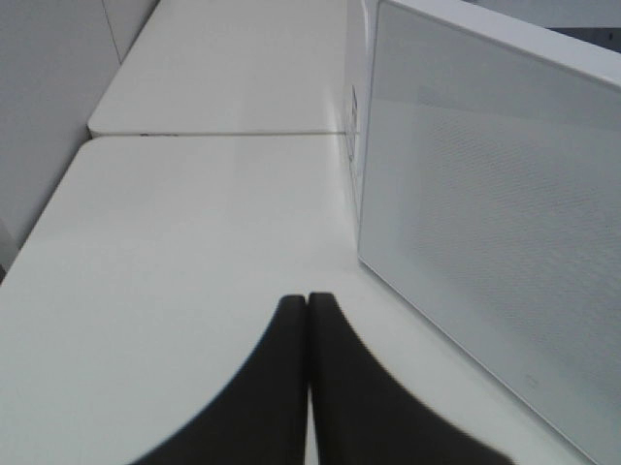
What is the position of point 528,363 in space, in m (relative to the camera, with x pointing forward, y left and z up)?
(0.332, -0.151, -0.105)

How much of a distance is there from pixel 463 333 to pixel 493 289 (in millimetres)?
68

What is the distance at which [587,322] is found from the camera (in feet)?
0.902

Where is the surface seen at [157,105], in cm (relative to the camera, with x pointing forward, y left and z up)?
(69.5, 21.8, 15.4)

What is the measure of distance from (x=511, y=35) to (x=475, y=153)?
6.8 cm

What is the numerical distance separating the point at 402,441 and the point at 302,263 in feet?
1.340

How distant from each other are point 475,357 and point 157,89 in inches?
23.00

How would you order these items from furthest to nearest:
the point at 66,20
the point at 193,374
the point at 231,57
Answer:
the point at 231,57, the point at 66,20, the point at 193,374

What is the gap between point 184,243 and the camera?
0.493m

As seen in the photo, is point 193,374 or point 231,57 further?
point 231,57

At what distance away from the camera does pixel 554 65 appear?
22.7cm

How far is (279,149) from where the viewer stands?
61.0 centimetres

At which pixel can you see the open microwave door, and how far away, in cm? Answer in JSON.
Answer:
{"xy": [495, 223], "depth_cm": 29.8}

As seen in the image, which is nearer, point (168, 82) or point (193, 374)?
point (193, 374)

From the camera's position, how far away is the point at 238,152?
0.607 m

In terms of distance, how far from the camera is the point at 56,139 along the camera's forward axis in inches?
22.79

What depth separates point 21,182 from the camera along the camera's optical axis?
20.01 inches

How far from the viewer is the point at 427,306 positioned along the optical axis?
1.312ft
